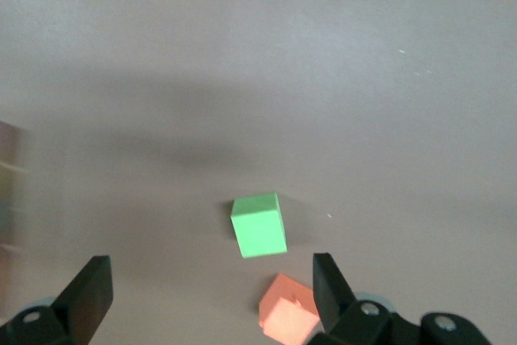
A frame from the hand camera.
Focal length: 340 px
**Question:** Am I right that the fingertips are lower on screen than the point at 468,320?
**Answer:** No.

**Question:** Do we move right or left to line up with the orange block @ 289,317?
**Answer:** Right.

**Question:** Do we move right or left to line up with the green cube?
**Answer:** Right.

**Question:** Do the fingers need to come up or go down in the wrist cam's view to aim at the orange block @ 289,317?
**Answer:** Down.

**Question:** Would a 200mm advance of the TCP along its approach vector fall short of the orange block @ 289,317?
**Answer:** Yes.

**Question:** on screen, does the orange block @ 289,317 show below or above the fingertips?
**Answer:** Below.

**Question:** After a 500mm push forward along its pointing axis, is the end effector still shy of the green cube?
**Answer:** No.

